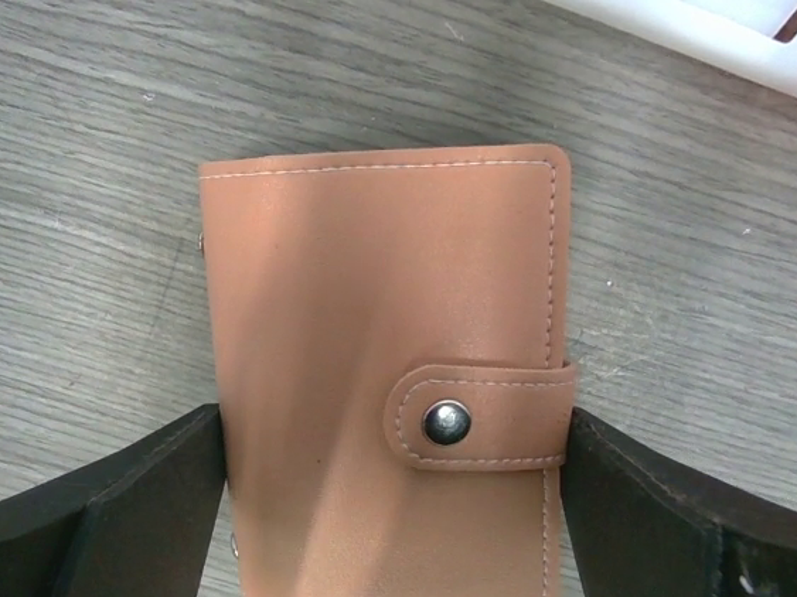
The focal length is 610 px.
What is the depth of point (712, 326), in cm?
14.5
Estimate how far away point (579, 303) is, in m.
0.144
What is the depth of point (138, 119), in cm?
13.6
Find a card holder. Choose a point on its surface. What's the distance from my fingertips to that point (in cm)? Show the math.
Where the fingertips would meet: at (387, 421), depth ≈ 14.9 cm
Card holder: at (384, 253), depth ≈ 11.5 cm
Ahead = object depth - fingertip depth = 11.5 - 14.9 = -3.4 cm
Right of the fingertips ≈ 0.0 cm
Down from the fingertips ≈ -3.6 cm
Distance = √(ahead² + right² + down²) = √((-3.4)² + 0.0² + (-3.6)²) = 5.0 cm
